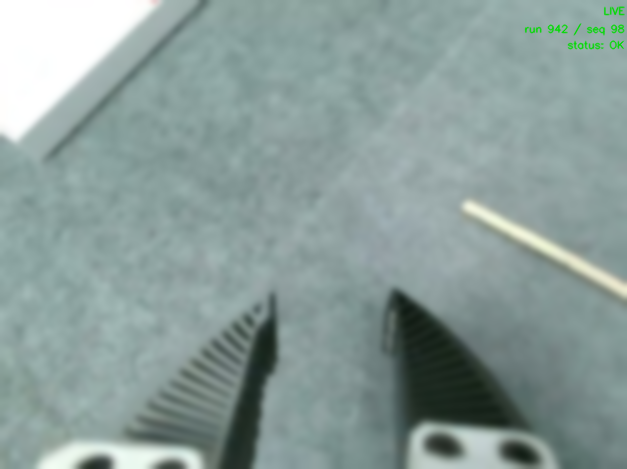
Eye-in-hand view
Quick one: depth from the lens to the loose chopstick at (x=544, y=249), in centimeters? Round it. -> 21
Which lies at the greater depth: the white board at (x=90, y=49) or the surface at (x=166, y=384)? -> white board at (x=90, y=49)
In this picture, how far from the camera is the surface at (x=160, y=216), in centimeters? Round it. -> 23
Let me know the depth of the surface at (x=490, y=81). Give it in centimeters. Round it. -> 25
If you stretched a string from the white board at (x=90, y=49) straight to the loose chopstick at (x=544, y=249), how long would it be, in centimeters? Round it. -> 26
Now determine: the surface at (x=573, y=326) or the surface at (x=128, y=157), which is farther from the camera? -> surface at (x=128, y=157)
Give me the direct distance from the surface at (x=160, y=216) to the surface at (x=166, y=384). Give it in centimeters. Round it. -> 15
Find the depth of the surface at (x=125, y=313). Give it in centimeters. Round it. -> 21
